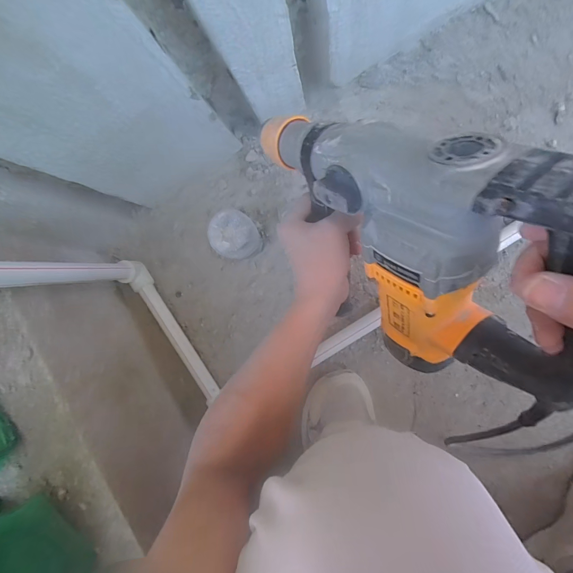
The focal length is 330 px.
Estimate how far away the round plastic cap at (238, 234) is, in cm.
44.5
